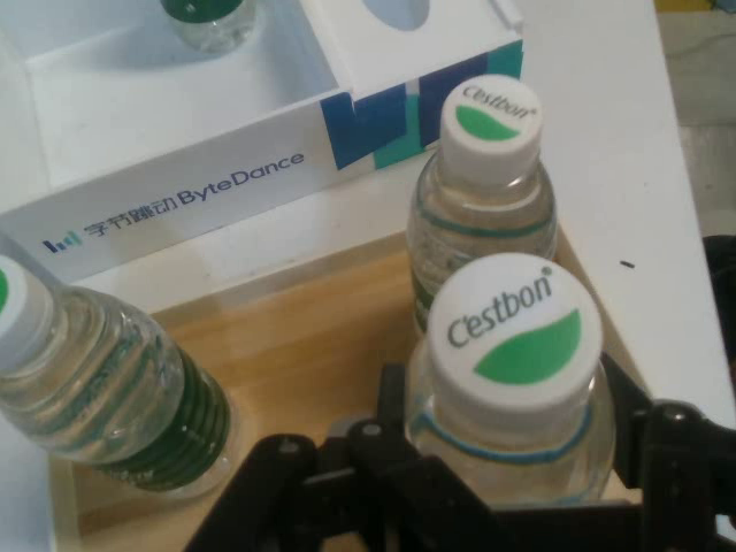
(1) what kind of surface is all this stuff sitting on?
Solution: it's on a white tabletop, with a shallow wooden tray on it.
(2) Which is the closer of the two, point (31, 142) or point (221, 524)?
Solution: point (221, 524)
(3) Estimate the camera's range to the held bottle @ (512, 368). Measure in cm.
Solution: 13.9 centimetres
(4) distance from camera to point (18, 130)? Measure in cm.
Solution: 43.9 centimetres
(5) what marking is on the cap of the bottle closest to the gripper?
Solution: a green leaf shape and c'estbon lettering
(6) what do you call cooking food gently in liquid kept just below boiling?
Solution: simmering
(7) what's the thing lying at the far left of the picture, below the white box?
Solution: a clear plastic water bottle
